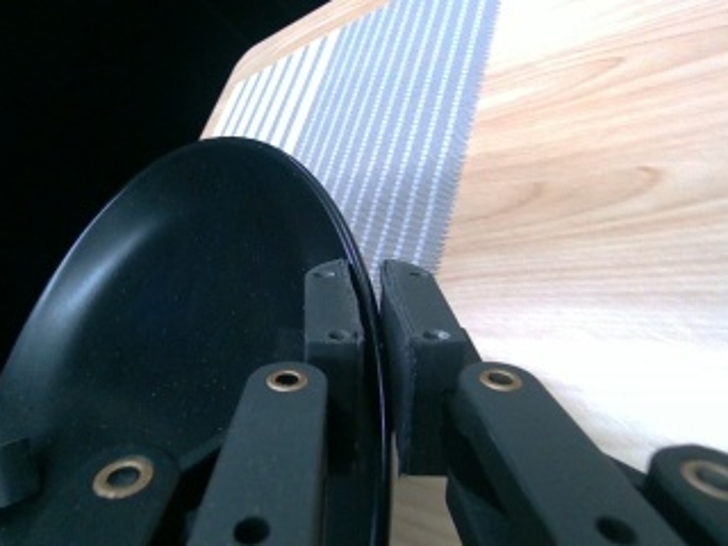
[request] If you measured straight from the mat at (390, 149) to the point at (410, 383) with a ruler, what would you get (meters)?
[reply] approx. 0.231 meters
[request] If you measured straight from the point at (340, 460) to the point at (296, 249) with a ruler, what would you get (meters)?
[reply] approx. 0.092 meters
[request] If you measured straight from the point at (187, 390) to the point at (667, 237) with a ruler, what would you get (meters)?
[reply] approx. 0.178 meters
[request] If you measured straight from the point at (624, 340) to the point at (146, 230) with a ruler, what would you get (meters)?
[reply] approx. 0.193 meters
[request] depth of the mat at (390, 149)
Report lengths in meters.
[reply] approx. 0.292 meters
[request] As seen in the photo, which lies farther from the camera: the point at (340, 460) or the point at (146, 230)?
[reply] the point at (146, 230)
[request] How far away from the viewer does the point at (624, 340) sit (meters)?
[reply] approx. 0.168 meters
